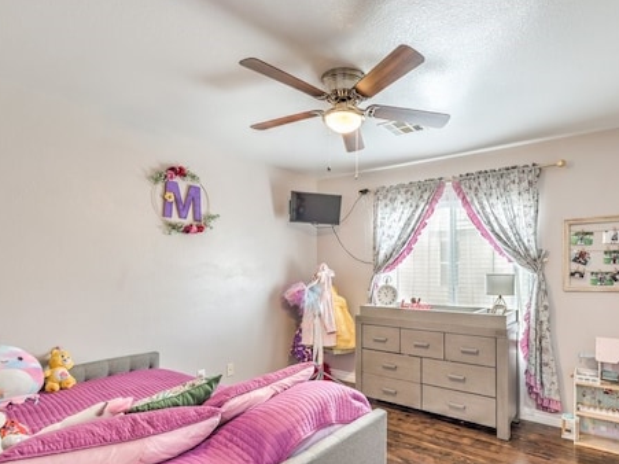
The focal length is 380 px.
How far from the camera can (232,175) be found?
13.2 ft

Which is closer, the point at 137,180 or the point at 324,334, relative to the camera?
the point at 137,180

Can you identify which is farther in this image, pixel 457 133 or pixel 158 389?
pixel 457 133

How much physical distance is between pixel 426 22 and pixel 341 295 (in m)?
3.34

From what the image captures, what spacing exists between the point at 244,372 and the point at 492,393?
2.41m

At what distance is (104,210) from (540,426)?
3981 mm

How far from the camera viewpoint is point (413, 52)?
1.65 meters

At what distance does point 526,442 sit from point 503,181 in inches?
87.6

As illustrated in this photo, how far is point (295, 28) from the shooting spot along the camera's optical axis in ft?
6.34

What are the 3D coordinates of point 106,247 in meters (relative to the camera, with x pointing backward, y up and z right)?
(-3.15, -0.13, -1.53)

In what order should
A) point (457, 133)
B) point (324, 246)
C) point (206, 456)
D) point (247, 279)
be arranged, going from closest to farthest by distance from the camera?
point (206, 456)
point (457, 133)
point (247, 279)
point (324, 246)

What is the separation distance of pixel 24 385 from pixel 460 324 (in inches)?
120

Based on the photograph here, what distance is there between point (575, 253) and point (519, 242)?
0.45m

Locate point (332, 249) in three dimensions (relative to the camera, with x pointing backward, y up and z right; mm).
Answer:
(-4781, -222, 314)

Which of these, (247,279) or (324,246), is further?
(324,246)

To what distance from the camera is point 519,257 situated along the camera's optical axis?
10.7 feet

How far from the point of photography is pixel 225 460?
131cm

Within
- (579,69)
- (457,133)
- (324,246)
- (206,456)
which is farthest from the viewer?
(324,246)

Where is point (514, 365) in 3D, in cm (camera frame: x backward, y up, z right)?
(-306, -115, 176)

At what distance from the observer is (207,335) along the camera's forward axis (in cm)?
372

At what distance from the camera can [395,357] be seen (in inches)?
138

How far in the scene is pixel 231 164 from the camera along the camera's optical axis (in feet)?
13.2

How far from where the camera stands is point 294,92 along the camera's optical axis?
259 centimetres
